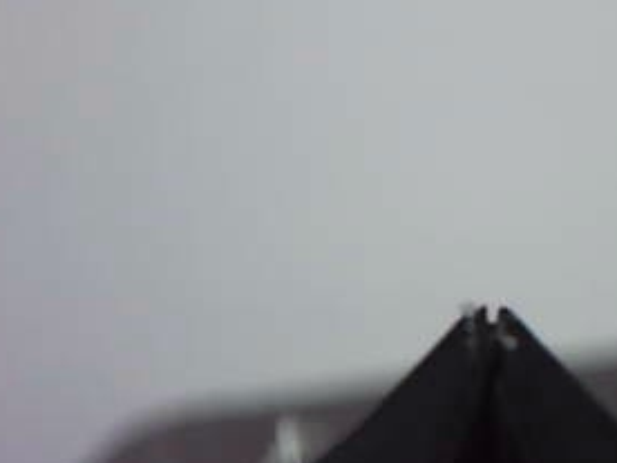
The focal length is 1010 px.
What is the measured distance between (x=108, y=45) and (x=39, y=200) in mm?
162

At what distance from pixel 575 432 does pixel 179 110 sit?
809 millimetres

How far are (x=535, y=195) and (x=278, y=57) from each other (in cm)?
23.9

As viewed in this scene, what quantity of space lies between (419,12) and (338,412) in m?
0.36

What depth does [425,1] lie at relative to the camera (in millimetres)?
785

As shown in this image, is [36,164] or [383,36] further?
[36,164]

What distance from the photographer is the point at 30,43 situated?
90.7cm

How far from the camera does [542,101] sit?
78.2 cm

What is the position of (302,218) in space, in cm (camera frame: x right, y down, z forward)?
(-0.5, -1.2, 88.2)

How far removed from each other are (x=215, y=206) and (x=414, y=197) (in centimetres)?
17.6

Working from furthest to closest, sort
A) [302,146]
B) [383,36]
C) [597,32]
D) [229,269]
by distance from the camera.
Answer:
[229,269] > [302,146] > [383,36] > [597,32]

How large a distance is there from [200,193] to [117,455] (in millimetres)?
246

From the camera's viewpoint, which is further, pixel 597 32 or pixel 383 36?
pixel 383 36

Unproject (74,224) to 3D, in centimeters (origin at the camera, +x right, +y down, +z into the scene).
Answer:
(-20.3, -0.8, 95.7)

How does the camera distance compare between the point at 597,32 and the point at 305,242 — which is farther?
the point at 305,242

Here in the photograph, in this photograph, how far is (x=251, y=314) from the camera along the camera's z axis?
93.1cm

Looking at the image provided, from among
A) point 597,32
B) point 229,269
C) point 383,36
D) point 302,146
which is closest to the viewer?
point 597,32

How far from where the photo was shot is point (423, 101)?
0.81m

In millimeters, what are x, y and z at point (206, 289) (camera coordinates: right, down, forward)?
(-88, 50, 936)

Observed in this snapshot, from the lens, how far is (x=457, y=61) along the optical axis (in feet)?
2.60

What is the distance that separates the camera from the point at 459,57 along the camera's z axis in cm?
79.1

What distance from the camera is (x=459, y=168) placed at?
822 mm

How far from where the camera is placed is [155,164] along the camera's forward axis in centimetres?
90.9
